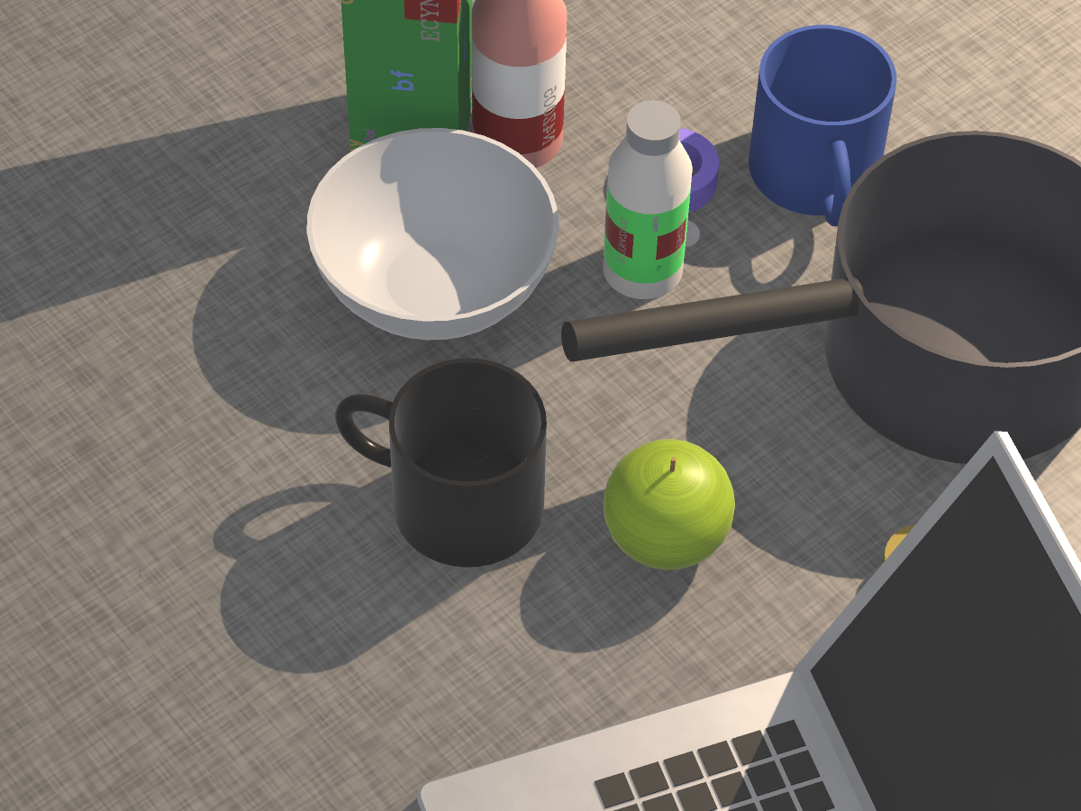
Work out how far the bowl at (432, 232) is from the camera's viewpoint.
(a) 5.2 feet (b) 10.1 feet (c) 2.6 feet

(a)

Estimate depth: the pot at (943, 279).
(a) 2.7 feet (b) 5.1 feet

(b)

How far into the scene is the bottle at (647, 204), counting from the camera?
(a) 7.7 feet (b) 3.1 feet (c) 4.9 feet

(c)

